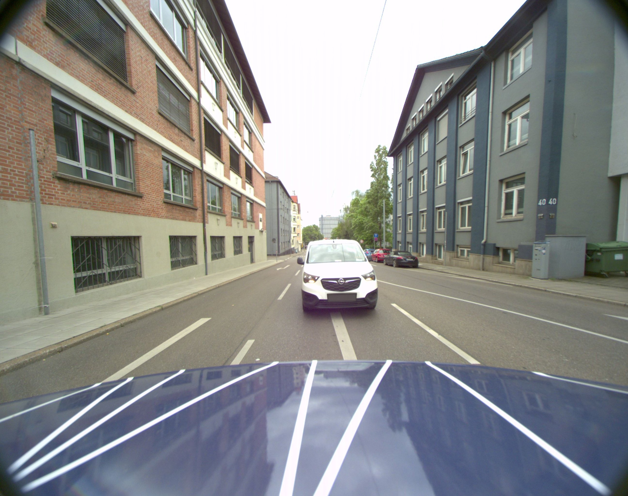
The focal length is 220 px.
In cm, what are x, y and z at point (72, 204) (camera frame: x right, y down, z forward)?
(-651, -123, 591)

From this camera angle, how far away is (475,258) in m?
14.3

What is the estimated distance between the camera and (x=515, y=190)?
38.9 feet

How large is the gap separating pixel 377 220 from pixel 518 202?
27254 millimetres

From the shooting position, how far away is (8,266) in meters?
4.65

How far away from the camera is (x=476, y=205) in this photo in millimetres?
14194

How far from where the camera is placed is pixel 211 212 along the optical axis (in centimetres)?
1413

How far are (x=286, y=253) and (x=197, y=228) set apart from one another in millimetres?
36414

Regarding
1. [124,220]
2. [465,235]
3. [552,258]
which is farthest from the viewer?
[465,235]

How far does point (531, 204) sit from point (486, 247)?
10.8 ft

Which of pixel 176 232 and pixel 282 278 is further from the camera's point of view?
pixel 282 278

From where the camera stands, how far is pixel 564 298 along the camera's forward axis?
23.9 ft

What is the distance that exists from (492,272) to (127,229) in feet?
58.0

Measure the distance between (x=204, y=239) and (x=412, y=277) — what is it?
1193 cm

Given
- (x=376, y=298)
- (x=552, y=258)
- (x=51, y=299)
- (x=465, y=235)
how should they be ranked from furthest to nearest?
(x=465, y=235)
(x=552, y=258)
(x=51, y=299)
(x=376, y=298)

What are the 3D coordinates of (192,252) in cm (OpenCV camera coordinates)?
(-663, 13, 1195)

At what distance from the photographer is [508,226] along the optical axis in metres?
12.0

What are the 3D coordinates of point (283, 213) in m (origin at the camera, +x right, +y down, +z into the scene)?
(-6.41, -7.55, 44.75)

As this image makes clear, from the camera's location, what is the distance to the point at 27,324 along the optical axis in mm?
4938

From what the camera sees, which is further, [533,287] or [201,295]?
[533,287]

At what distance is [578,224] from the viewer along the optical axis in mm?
9949

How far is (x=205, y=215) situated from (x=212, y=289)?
18.5 ft

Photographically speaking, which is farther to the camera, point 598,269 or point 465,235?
point 465,235
